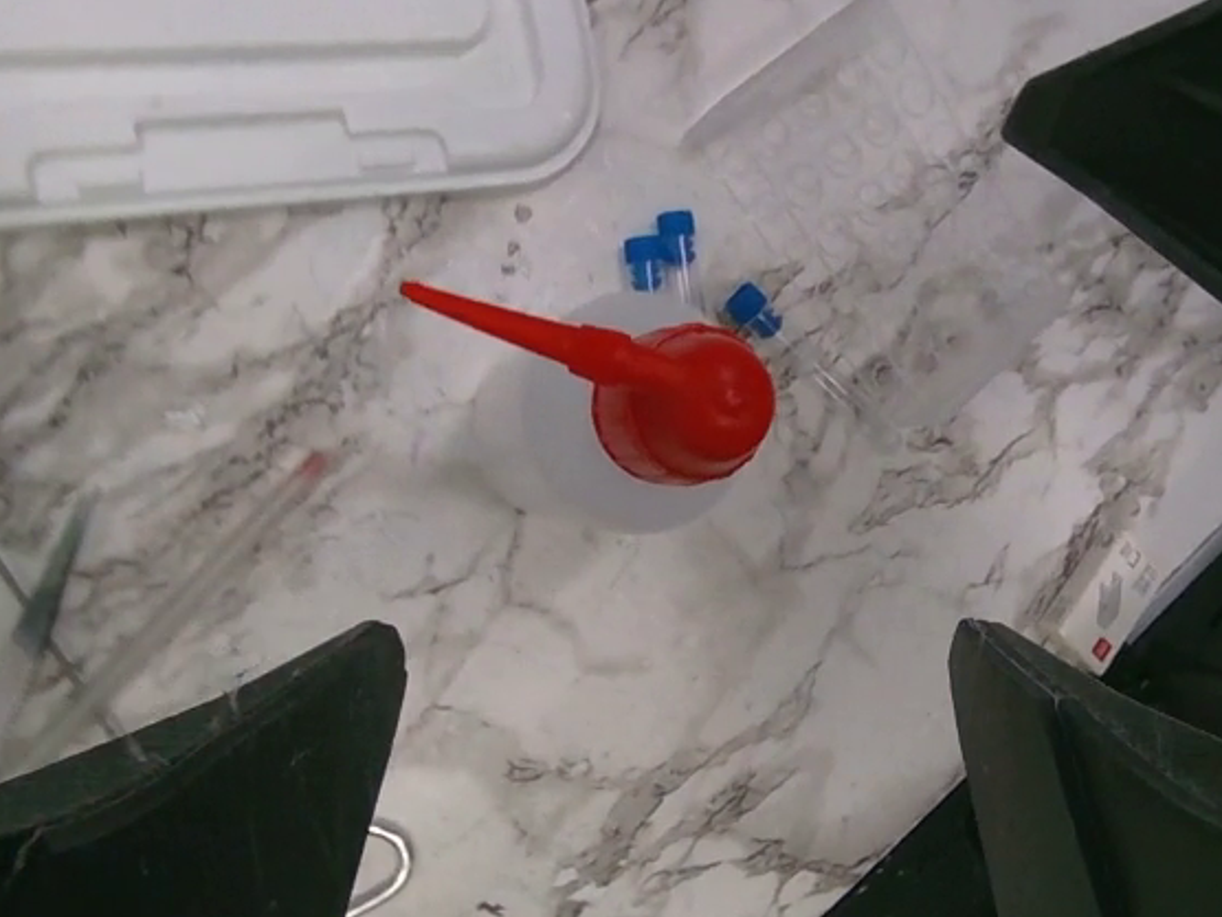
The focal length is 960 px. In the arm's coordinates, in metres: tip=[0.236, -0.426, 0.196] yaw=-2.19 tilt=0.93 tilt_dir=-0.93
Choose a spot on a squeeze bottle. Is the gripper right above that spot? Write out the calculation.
Squeeze bottle: at (625, 412)
Going straight down, the gripper lands at: (492, 577)
Error right in the image ≈ 0.005 m
Error up in the image ≈ 0.040 m
Image right, in the arm's axes = (cos(yaw), sin(yaw)) = (cos(-2.19), sin(-2.19)) = (-0.580, -0.814)
Image up, in the arm's axes = (-sin(yaw), cos(yaw)) = (0.814, -0.580)
Move = error right × image right + error up × image up = 0.005 × (-0.580, -0.814) + 0.040 × (0.814, -0.580) = (0.030, -0.027) m
Target = tip + move = (0.236, -0.426) + (0.030, -0.027) = (0.266, -0.453) m
Length of the move = √(0.030² + (-0.027)²) = 0.040 m
Lined up (within 0.02 m)? 0.040 ≥ 0.02, so no
